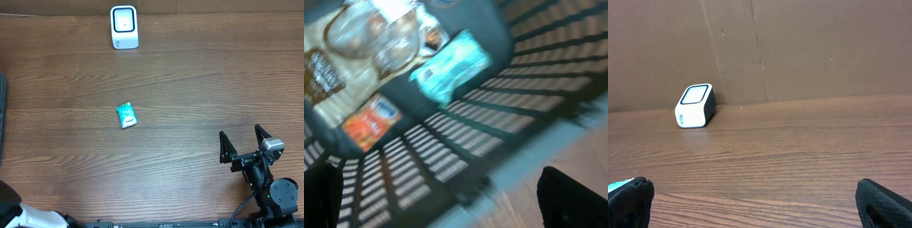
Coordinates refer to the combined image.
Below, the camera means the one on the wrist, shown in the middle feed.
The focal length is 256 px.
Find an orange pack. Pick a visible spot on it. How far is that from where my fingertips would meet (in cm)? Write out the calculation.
Where the fingertips would meet: at (434, 177), depth ≈ 9.5 cm
Orange pack: at (371, 120), depth ≈ 36.9 cm
Forward = object depth − fingertip depth = 36.9 − 9.5 = 27.4 cm
Right of the fingertips ≈ -9.4 cm
Down from the fingertips ≈ 1.3 cm
Distance = √(forward² + right² + down²) = √(27.4² + (-9.4)² + 1.3²) = 29.0 cm
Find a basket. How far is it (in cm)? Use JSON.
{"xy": [562, 48], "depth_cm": 34.0}
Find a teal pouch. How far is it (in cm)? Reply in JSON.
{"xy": [452, 67], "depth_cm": 40.6}
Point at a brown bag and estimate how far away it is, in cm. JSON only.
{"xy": [315, 75], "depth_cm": 35.6}
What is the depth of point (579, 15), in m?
0.32
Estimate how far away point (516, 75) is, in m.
0.37
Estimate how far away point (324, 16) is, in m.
0.38
